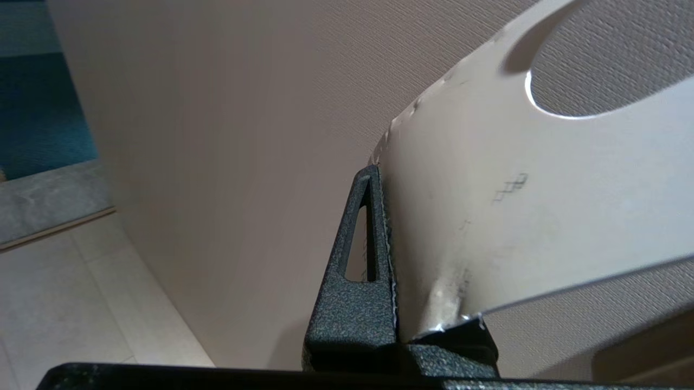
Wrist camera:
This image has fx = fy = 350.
From the lens, pixel (34, 38) is about sixty-two inches away.
Comparing how far pixel (201, 343) and pixel (664, 305) are from the camera, the farther is pixel (201, 343).
The camera sees pixel (118, 109) at a depth of twenty-two inches.
Pixel (90, 151) is more remote from the camera than pixel (101, 94) by twenty-five inches.
Measured in 3D, the distance from pixel (101, 94) to pixel (34, 38) is fifty-eight inches.
Pixel (621, 374) sits six inches from the camera.
Pixel (621, 374) lies at a distance from pixel (90, 151) of about fifty-nine inches.
Pixel (118, 109) and pixel (664, 305) are twenty-seven inches apart.
